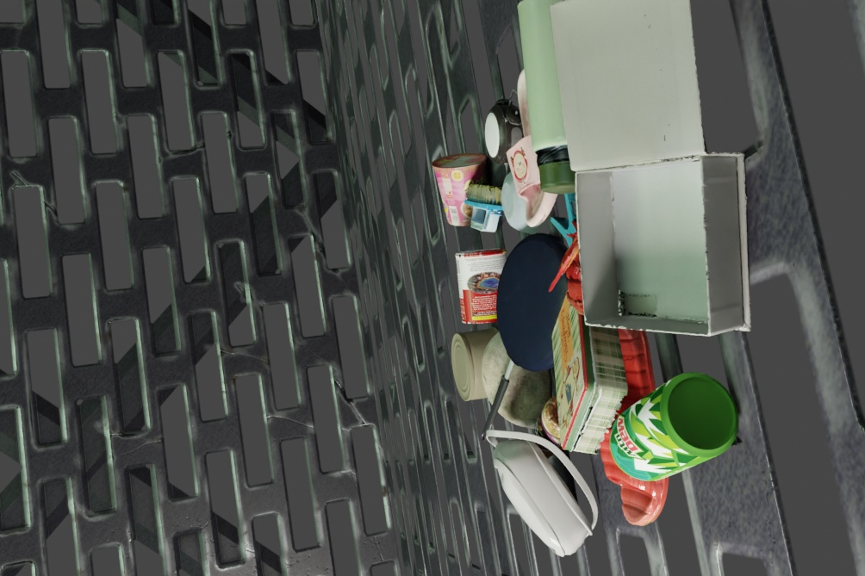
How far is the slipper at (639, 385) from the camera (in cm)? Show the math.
Edges: (617, 330), (643, 526)
True size across the line of sight ~ 23.2 cm
Apparent size = sqrt((643 - 617)**2 + (526 - 330)**2) = 198 px
Focal length ~ 790 px
Distance = focal length * true size / apparent size = 790 * 23.2 / 198 = 92.6 cm
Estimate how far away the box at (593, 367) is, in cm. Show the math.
Edges: (566, 299), (571, 451)
True size across the line of sight ~ 18.0 cm
Apparent size = sqrt((571 - 566)**2 + (451 - 299)**2) = 152 px
Distance = focal length * true size / apparent size = 790 * 18.0 / 152 = 93.6 cm
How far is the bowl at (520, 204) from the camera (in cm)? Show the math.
Edges: (506, 174), (531, 233)
True size across the line of sight ~ 9.6 cm
Apparent size = sqrt((531 - 506)**2 + (233 - 174)**2) = 64 px
Distance = focal length * true size / apparent size = 790 * 9.6 / 64 = 118.5 cm
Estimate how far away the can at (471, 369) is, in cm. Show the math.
Edges: (477, 329), (464, 401)
True size across the line of sight ~ 13.1 cm
Apparent size = sqrt((477 - 464)**2 + (401 - 329)**2) = 73 px
Distance = focal length * true size / apparent size = 790 * 13.1 / 73 = 141.8 cm
